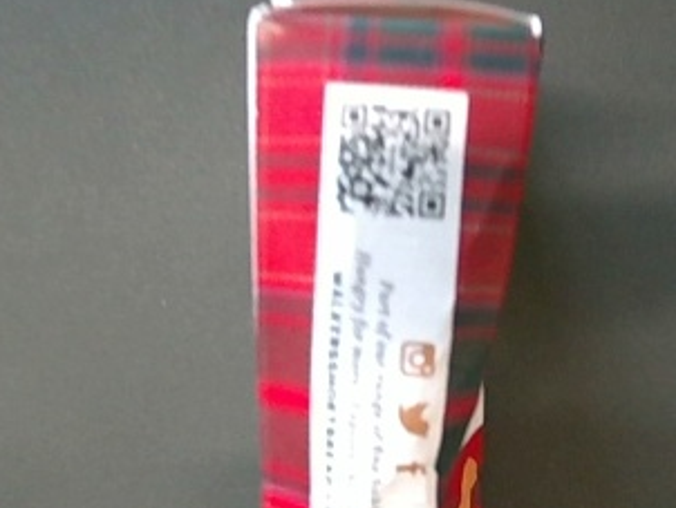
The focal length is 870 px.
* **the spot at pixel (636,410) z-depth:** 0.223 m
* **farther from lens, the spot at pixel (23,249) or the box at (390,278):** The spot at pixel (23,249)
* **greater camera distance (the spot at pixel (318,285), the spot at pixel (16,401)):** The spot at pixel (16,401)
* **the spot at pixel (410,298) vs the spot at pixel (574,401) farther:** The spot at pixel (574,401)
* **the spot at pixel (392,419) camera depth:** 0.128 m
* **the spot at pixel (16,401) ↔ the box at (390,278) distance:** 0.154 m
* **distance the spot at pixel (23,249) to the spot at pixel (392,419):** 0.145 m
